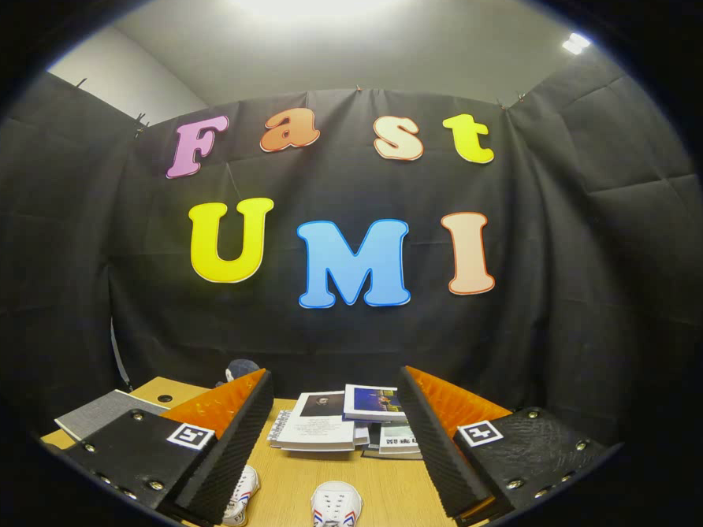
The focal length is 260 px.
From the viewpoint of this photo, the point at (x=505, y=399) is 0.799 metres away.
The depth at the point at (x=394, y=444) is 0.475 metres.
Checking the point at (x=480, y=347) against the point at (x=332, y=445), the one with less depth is the point at (x=332, y=445).
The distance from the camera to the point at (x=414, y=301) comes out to 0.837 metres.
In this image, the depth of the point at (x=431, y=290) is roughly 0.839 metres.
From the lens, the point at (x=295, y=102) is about 0.885 metres away.
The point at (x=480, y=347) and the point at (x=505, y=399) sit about 0.341 metres from each other.
